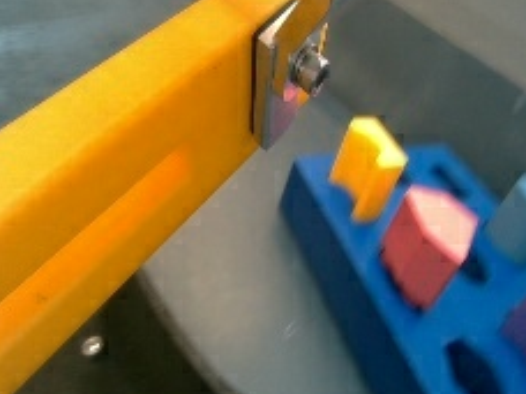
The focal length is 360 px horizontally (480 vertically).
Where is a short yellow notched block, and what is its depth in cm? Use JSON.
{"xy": [370, 162], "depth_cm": 32.4}
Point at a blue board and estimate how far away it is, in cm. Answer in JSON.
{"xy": [402, 351], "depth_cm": 25.0}
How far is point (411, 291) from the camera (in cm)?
26.8
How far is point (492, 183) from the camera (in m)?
0.450
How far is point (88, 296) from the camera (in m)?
0.105
